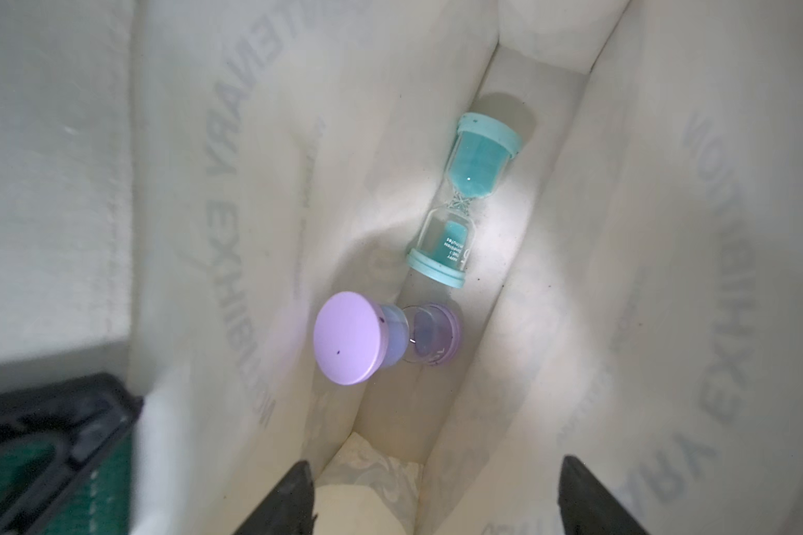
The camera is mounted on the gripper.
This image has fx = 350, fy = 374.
(1) The teal hourglass at (465,194) is the target. How far do I shift sideways and vertically to align?
Solution: 2.6 cm to the right; 2.2 cm up
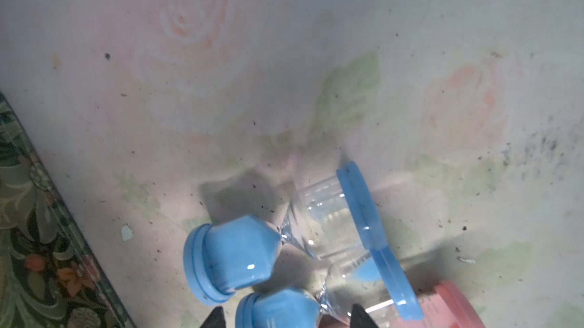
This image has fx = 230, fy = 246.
(2) The pink hourglass at (446,326) is the target. How far do I shift sideways and vertically to align?
Solution: 10.3 cm to the right; 5.1 cm down
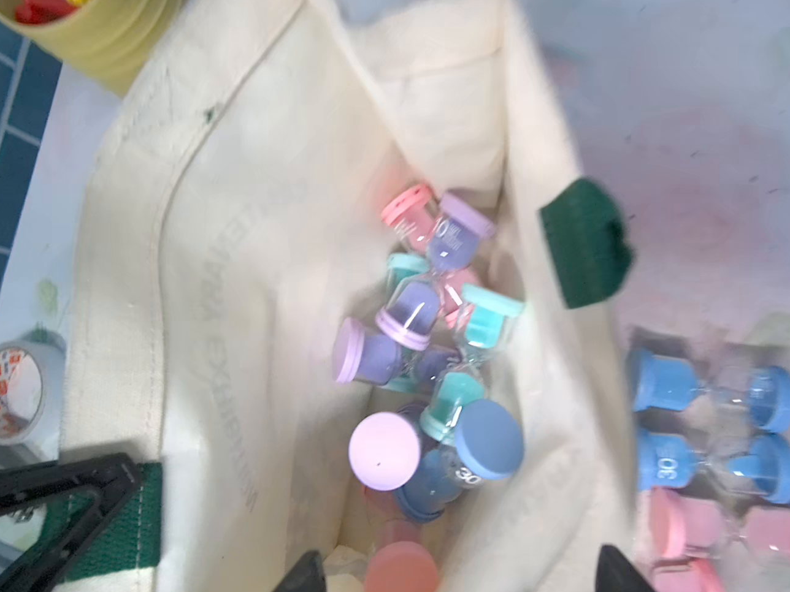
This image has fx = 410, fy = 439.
(3) The pink hourglass is the target. How far do I shift sideways and vertically to align?
Solution: 3.0 cm to the left; 15.0 cm down
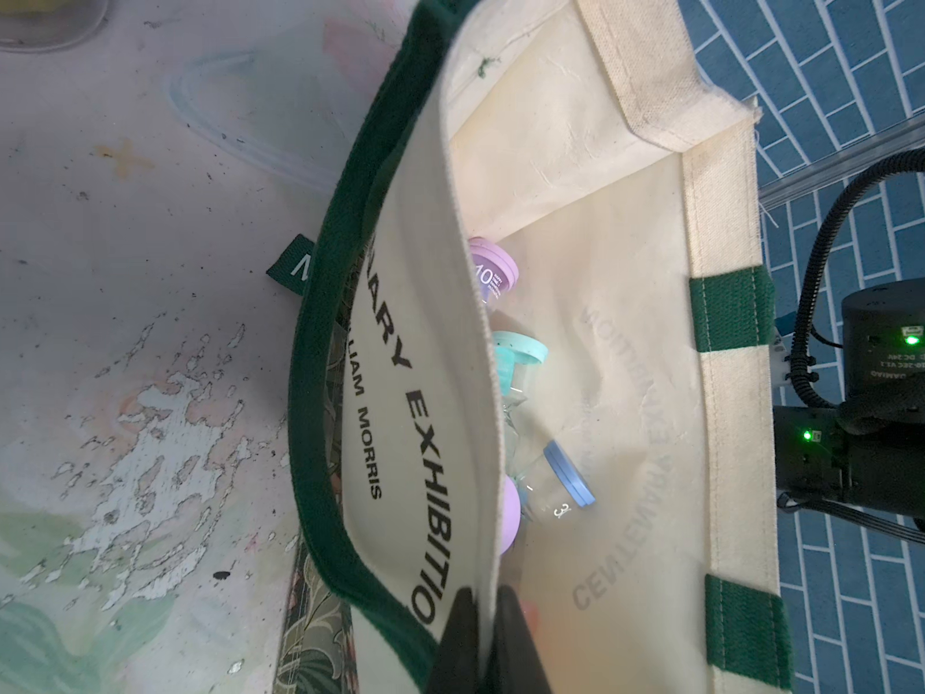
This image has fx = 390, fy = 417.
(4) The canvas bag at (633,271) is the target. How far do I shift sideways and vertically to align?
Solution: 8.6 cm to the right; 2.5 cm up
